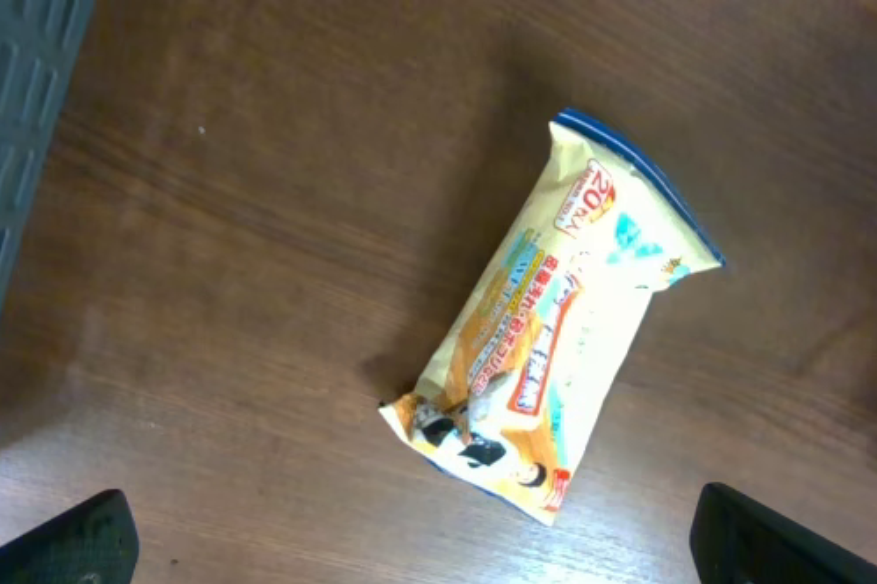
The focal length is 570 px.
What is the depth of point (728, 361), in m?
0.377
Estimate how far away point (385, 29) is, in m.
0.310
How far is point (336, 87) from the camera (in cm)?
31.1
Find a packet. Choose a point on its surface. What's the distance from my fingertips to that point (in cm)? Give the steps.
Where the fingertips would meet: pixel (412, 519), depth: about 9.5 cm
Packet: pixel (496, 414), depth: about 29.5 cm
Forward = object depth - fingertip depth = 29.5 - 9.5 = 20.0 cm
Right of the fingertips: about 4.1 cm
Down from the fingertips: about 1.6 cm
Distance = sqrt(forward^2 + right^2 + down^2) = sqrt(20.0^2 + 4.1^2 + 1.6^2) = 20.5 cm
